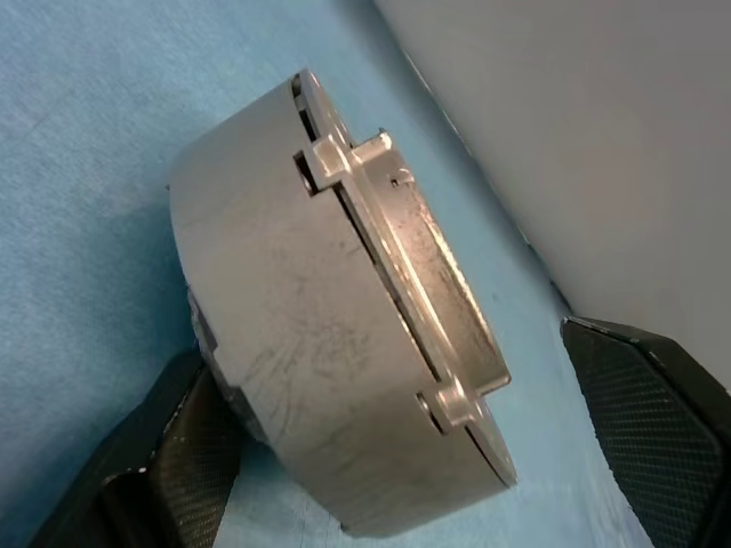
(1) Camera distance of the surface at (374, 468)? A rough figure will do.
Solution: 8 centimeters.
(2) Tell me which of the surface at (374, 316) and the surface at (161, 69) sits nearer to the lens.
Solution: The surface at (374, 316).
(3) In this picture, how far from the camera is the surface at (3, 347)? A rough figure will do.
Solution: 8 centimeters.
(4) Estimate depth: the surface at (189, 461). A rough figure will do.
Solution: 7 centimeters.
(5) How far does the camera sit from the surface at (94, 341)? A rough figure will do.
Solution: 9 centimeters.
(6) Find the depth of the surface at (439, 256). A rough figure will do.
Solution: 8 centimeters.
